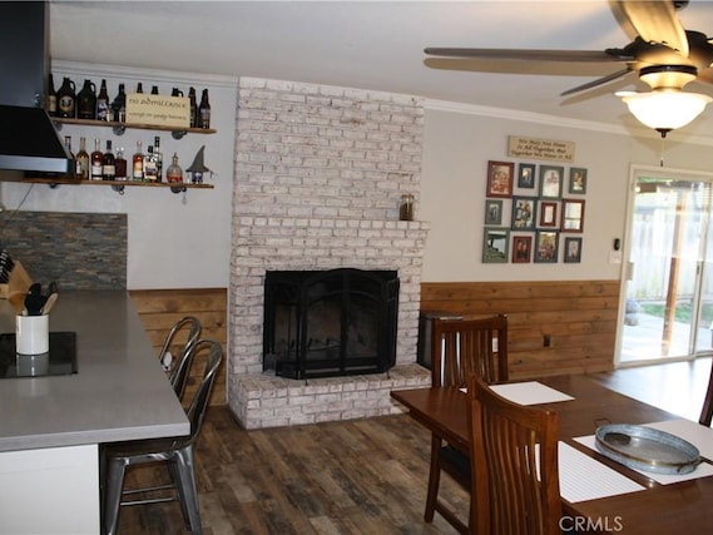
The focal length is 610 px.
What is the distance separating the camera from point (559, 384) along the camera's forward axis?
2.72 m

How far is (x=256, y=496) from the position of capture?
3130mm

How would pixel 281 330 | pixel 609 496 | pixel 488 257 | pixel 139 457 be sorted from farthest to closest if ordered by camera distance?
pixel 488 257 → pixel 281 330 → pixel 139 457 → pixel 609 496

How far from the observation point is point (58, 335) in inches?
109

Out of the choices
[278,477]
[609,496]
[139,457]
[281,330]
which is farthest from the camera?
[281,330]

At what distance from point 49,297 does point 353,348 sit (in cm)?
243

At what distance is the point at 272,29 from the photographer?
301 cm

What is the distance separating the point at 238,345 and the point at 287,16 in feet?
7.62

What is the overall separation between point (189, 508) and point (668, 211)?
5.55 meters

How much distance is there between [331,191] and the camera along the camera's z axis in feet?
14.8

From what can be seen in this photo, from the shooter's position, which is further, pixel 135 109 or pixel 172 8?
pixel 135 109

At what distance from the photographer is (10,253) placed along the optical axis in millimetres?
3857

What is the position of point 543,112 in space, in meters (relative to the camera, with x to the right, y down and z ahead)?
(1.56, -1.30, 5.09)

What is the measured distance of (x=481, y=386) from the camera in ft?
5.83

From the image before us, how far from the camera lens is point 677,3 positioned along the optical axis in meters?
2.01

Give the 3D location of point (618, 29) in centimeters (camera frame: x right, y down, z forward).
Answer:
(117, -107, 271)

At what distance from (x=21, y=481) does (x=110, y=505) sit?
650 mm

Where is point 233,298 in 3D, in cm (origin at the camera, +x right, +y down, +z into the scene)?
(-86, 22, 433)

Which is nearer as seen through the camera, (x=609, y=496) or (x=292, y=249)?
(x=609, y=496)

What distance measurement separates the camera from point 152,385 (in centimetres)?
214

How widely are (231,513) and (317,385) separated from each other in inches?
52.9

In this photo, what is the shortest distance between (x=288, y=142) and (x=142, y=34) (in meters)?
1.33

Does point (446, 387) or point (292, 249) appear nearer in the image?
point (446, 387)
